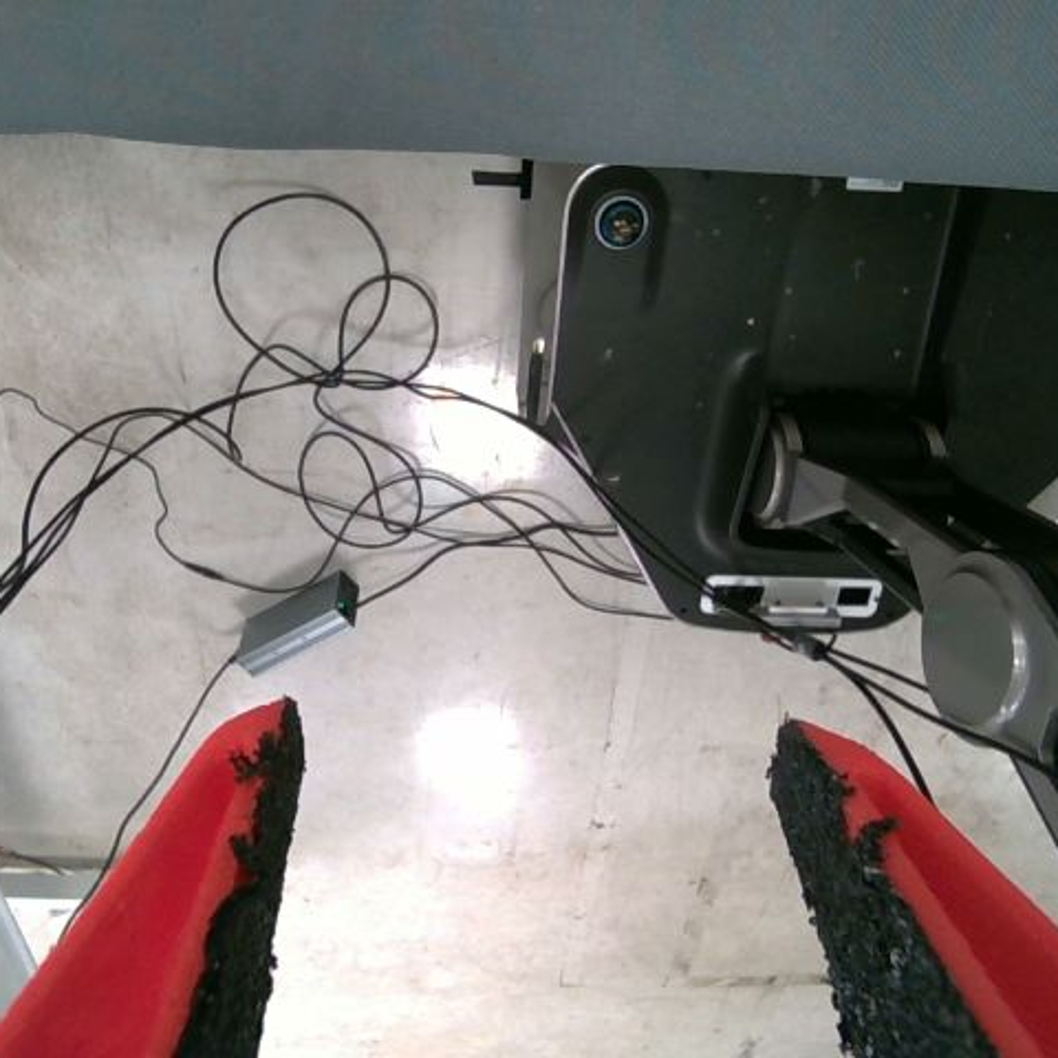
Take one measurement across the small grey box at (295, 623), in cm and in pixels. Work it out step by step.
Actual span ≈ 21.7 cm
Opposite edges: (239, 653), (358, 591)
Span in the image = √((358 - 239)² + (653 - 591)²) = 134 px
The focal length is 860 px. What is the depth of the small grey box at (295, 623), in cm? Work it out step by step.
Distance from the camera = focal length × actual span / span in the image = 860 × 21.7 / 134 = 139.3 cm
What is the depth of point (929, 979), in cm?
6.8
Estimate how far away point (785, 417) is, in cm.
85.9
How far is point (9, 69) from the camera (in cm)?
19.2
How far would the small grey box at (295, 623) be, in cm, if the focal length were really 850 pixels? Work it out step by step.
Distance from the camera = focal length × actual span / span in the image = 850 × 21.7 / 134 = 137.6 cm
